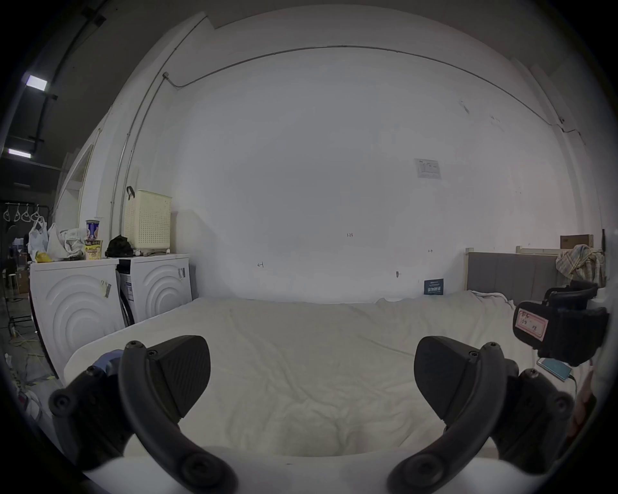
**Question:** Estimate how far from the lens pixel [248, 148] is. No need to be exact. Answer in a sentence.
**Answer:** The camera is 1.3 m from pixel [248, 148].

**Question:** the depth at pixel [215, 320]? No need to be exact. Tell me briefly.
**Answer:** Looks like 0.8 m.

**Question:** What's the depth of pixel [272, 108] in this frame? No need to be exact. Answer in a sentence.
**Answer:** Its depth is about 1.3 m.

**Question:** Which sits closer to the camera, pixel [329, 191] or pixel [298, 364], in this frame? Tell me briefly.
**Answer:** Pixel [298, 364].

